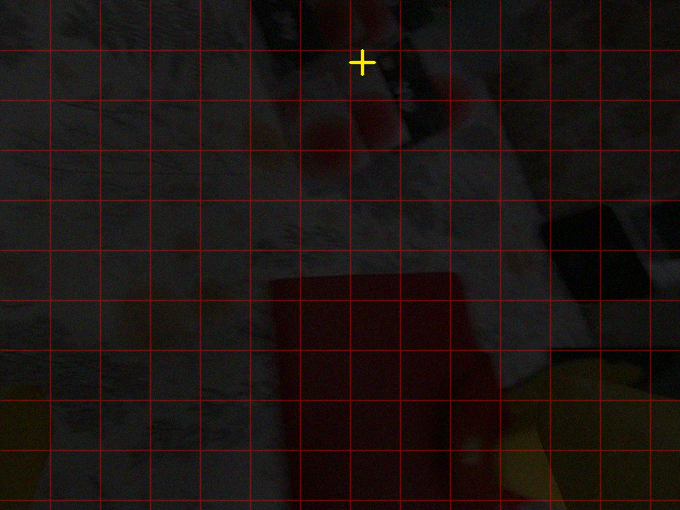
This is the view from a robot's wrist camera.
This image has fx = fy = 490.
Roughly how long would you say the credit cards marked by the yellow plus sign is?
I make the credit cards marked by the yellow plus sign about 0.087 m.

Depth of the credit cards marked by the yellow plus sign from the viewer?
That's 0.406 m.

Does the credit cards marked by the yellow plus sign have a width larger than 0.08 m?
No.

